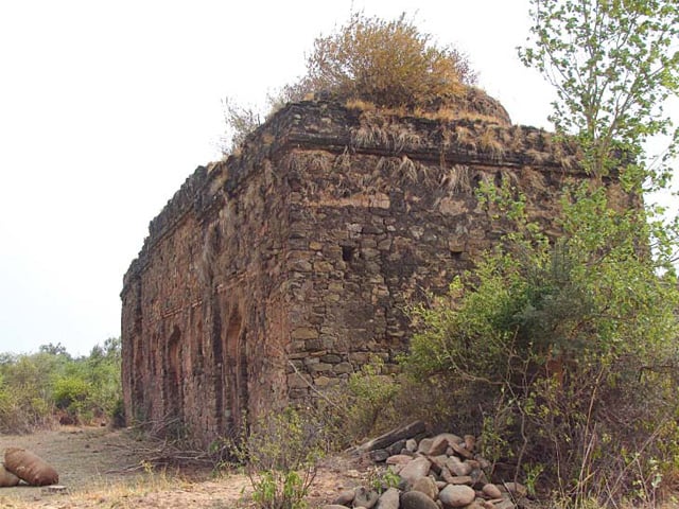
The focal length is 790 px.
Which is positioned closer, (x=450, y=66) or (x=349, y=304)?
(x=349, y=304)

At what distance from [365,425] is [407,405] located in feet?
2.57

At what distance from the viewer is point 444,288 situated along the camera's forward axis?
35.7 feet

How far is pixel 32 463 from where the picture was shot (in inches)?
440

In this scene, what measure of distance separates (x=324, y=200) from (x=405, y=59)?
277 centimetres

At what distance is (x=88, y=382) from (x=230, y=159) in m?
24.4

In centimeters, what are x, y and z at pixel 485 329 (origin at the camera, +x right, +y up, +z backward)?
(134, -69, -724)

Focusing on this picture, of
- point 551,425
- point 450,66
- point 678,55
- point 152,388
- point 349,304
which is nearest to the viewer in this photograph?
point 551,425

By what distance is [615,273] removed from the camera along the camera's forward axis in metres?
7.19

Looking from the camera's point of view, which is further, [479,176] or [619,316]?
[479,176]

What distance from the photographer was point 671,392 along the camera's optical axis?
709 cm

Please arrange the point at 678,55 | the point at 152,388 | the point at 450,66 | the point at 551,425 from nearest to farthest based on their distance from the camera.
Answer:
the point at 551,425
the point at 678,55
the point at 450,66
the point at 152,388

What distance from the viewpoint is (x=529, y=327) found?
7.02 m

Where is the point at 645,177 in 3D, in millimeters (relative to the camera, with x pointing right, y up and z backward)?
(3035, 763, -7820)

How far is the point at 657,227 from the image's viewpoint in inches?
289

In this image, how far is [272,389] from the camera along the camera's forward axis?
10.7m

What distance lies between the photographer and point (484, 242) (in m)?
11.2

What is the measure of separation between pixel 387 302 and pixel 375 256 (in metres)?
0.65

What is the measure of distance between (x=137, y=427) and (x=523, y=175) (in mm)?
13233

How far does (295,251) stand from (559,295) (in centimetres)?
419

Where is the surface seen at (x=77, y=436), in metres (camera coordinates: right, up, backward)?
(-7.34, -5.10, -22.12)

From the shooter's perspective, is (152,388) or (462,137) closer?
(462,137)

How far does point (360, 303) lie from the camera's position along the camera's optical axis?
10453mm
